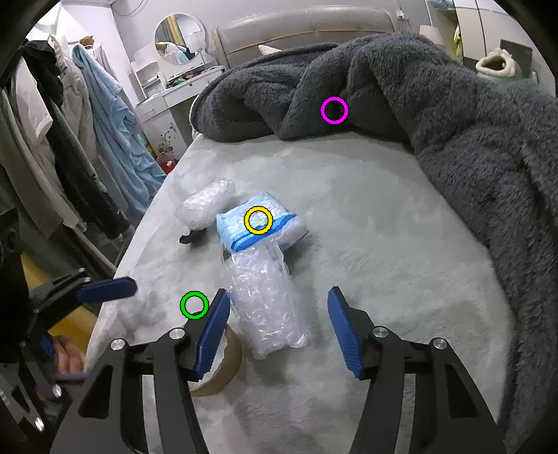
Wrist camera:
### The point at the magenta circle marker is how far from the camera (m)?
approx. 0.280 meters

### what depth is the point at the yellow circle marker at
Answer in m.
approx. 0.156 meters

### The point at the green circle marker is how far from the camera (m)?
approx. 0.152 meters

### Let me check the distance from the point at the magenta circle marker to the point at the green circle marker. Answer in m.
approx. 0.314 meters

